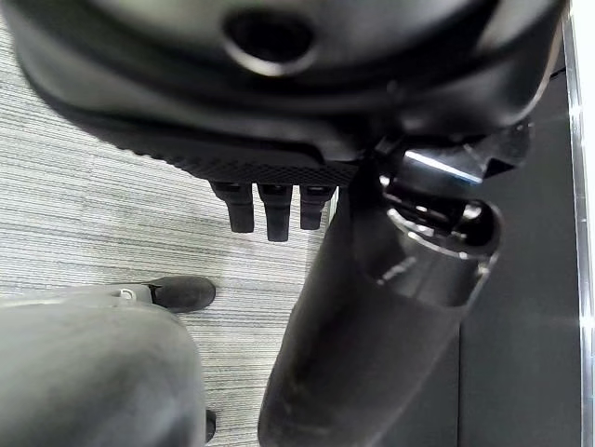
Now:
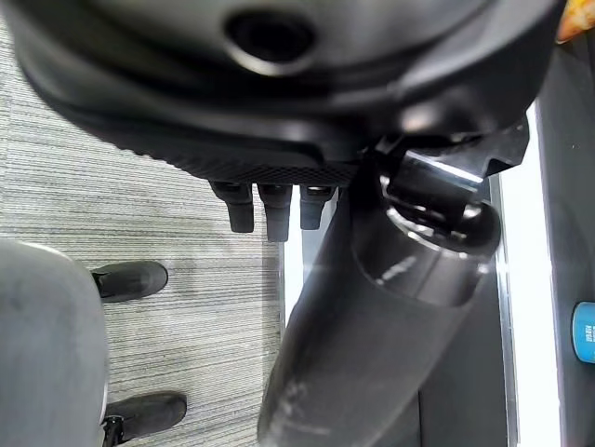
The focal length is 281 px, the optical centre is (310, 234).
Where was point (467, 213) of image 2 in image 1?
on the gripper
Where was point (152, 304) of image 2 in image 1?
[197, 319]
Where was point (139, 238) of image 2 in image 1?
[194, 255]
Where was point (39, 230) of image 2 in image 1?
[109, 239]
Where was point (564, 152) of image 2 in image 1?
out of view
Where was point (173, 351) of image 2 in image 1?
[210, 369]
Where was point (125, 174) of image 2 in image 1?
[190, 194]
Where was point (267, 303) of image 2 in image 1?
hidden
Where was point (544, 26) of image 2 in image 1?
on the gripper
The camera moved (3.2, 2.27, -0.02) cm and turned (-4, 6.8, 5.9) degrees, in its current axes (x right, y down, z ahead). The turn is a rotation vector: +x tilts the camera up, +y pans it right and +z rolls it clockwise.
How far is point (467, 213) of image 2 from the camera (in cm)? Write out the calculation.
Match in image 1: it moves with the camera, so can't triangulate
Estimated depth ≈ 7.5 cm
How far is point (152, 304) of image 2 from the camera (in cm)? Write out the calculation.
Match in image 1: (197, 319)
Lens distortion: small
Without the rotation = (197, 319) rotated by (4, -6.8, -5.9) degrees = (168, 315)
Disparity in x = 168 - 152 = 16 px
Pixels from centre = 168 - 310 = -142 px
Depth = (focal length * move right - pixels from centre * move ahead) / disparity = (281 * 3.2 - (-142) * (-0.02)) / 16 = (899.2 - 2.84) / 16 = 896.36 / 16 = 56.0 cm
